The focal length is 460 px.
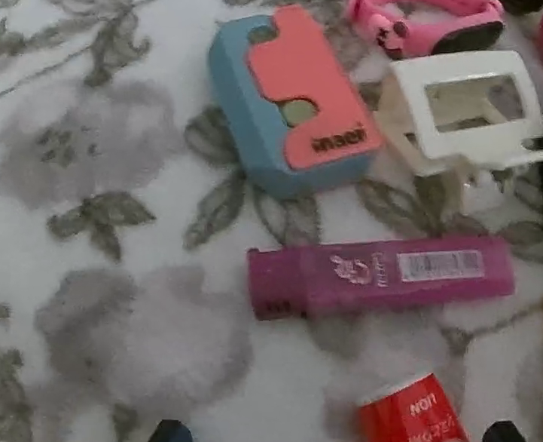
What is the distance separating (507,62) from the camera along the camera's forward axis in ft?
0.460

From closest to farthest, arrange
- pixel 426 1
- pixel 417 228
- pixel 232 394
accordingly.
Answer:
pixel 232 394 < pixel 417 228 < pixel 426 1

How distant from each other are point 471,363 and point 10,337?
14.5 centimetres

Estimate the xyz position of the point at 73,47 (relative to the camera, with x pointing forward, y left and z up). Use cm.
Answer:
(18.0, 8.7, 7.8)

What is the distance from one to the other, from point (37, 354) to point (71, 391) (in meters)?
0.017

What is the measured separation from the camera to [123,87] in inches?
6.63

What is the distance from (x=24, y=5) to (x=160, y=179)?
0.144 meters

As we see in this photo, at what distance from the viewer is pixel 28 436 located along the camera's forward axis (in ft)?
0.376

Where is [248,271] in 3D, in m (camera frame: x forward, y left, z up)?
(0.127, 0.006, -0.014)

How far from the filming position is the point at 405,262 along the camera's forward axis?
0.128 metres

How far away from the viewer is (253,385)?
123 mm

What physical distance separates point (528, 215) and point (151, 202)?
0.130 meters

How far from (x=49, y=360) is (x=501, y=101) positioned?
19.1 cm

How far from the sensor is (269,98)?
0.465 feet

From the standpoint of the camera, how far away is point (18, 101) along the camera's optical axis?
6.61 inches

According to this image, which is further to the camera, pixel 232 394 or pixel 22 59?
pixel 22 59

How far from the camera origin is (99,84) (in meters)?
0.170

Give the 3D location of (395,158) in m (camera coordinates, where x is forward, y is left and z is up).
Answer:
(0.156, -0.042, 0.023)

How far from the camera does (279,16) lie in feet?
0.521

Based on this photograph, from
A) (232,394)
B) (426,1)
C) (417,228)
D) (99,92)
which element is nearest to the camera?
(232,394)

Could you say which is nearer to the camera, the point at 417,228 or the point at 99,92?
the point at 417,228

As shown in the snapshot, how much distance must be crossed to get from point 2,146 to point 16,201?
0.094ft

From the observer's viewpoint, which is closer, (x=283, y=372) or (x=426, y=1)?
(x=283, y=372)
